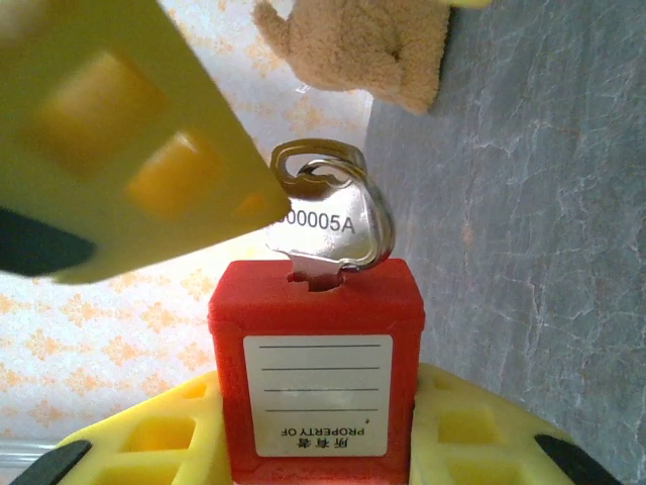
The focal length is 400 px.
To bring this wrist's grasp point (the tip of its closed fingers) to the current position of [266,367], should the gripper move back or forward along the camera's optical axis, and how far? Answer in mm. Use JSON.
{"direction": "back", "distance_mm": 22}

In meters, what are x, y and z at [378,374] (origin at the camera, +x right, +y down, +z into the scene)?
(0.011, 0.023, 0.071)

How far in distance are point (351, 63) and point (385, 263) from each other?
0.925 feet

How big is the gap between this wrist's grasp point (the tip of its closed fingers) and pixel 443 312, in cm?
22.2

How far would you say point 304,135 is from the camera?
0.578 meters

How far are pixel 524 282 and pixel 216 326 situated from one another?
0.194 meters

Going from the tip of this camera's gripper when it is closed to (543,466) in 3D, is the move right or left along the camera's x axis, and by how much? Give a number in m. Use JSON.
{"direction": "right", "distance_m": 0.030}

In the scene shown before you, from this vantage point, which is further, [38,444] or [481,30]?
[38,444]

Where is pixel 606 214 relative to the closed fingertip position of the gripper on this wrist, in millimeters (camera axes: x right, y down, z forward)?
(122, -47, 75)

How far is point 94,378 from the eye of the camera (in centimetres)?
68.8

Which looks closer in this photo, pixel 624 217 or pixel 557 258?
pixel 624 217

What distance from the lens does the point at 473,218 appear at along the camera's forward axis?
270 millimetres

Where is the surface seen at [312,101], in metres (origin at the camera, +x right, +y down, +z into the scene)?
(-0.008, -0.201, 0.562)

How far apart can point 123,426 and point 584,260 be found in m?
0.190

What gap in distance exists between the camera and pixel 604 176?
0.564 ft

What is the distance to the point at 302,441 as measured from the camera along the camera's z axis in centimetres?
7.6

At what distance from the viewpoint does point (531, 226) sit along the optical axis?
0.701 ft

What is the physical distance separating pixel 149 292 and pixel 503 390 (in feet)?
1.857

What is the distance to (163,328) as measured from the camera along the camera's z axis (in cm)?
66.9

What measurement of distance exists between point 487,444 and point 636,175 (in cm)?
15.1

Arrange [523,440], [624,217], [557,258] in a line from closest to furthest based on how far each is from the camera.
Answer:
[523,440]
[624,217]
[557,258]

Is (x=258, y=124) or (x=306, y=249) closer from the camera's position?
(x=306, y=249)

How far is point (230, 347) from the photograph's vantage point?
0.071 m

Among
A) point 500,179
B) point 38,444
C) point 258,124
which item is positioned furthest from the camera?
point 38,444

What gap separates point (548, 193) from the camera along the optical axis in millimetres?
204

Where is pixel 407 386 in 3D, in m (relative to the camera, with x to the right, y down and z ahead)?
(0.016, 0.026, 0.071)
